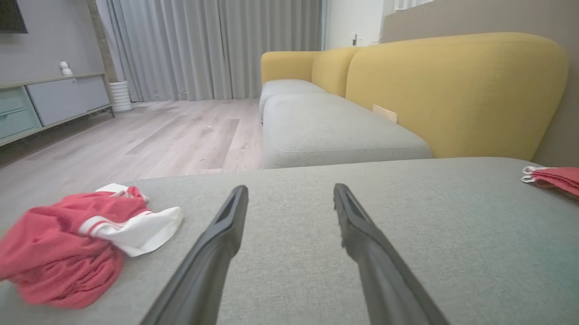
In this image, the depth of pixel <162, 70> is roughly 3.38 metres.
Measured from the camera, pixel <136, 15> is 3.02 metres away.
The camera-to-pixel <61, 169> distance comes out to 1.34 metres.
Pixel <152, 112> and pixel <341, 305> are 3.28 metres apart.
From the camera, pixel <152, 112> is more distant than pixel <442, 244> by 2.53 metres.
